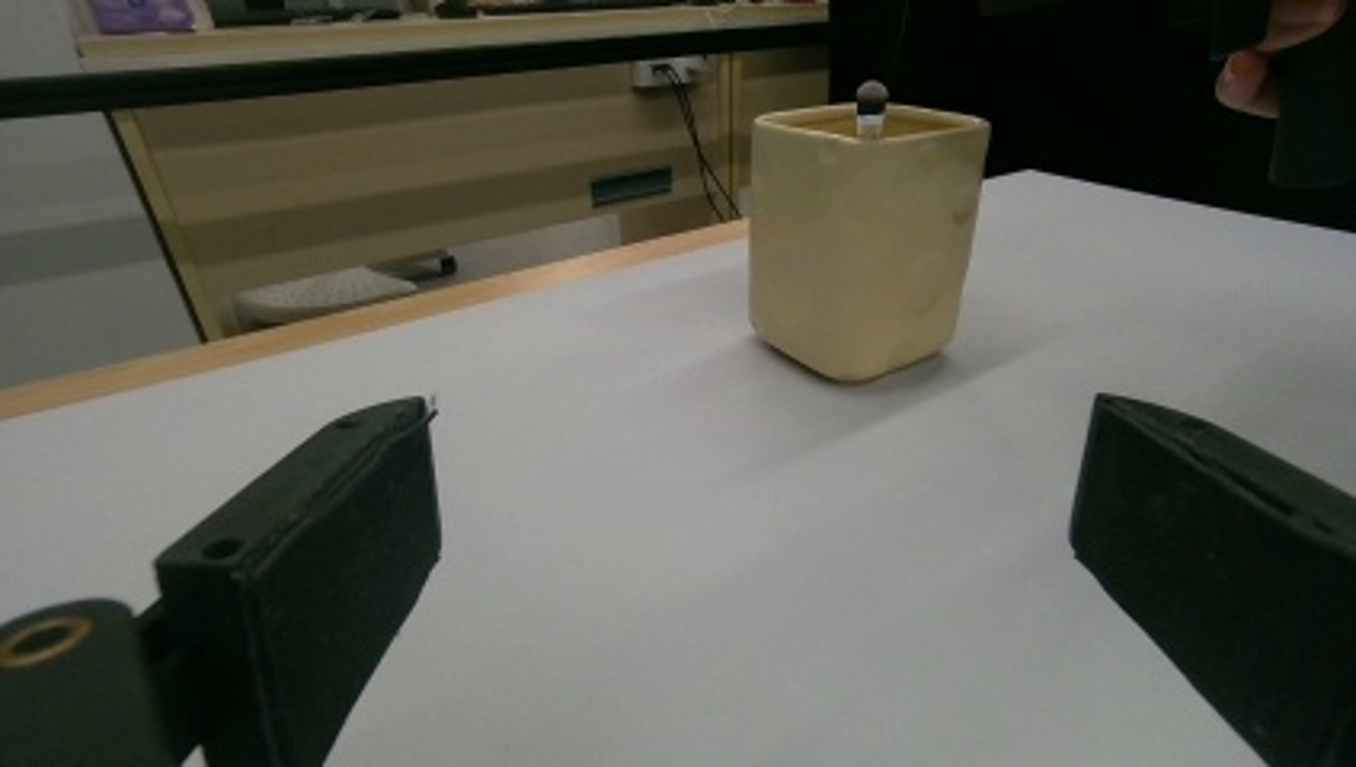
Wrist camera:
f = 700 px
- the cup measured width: 101 millimetres
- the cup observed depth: 280 millimetres
